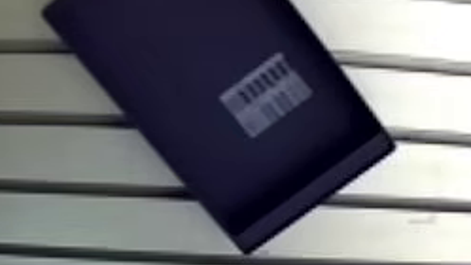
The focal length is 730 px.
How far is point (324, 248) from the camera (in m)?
0.522
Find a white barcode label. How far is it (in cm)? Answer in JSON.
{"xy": [269, 91], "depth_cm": 47.2}
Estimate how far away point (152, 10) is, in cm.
45.5
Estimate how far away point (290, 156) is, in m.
0.490
